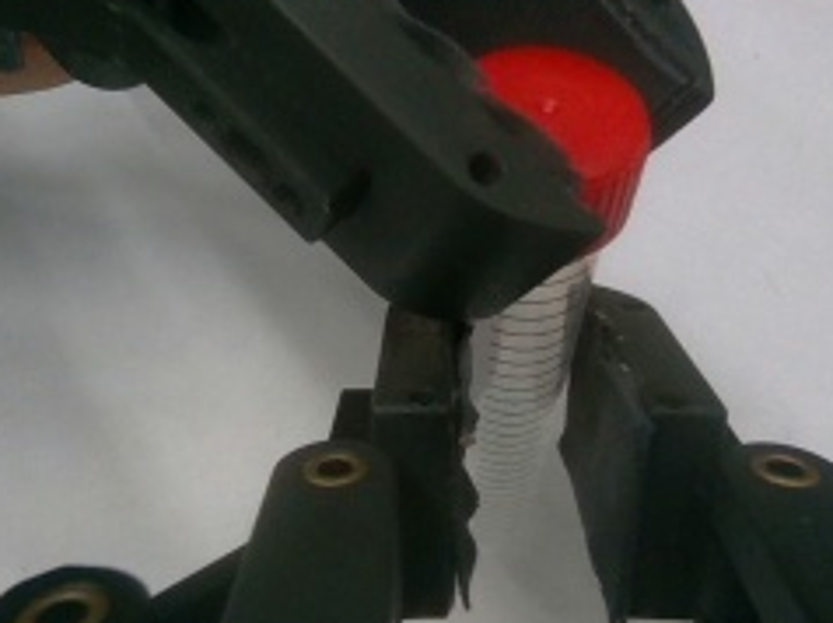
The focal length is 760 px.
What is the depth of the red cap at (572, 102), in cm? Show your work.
Actual span: about 2.1 cm
Edges: (534, 48), (635, 191)
Apparent span = sqrt((635 - 534)^2 + (191 - 48)^2) = 175 px
Depth = focal length * actual span / apparent span = 760 * 2.1 / 175 = 9.1 cm
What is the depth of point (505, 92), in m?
0.08
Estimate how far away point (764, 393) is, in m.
0.23
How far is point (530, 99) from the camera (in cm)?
8.0
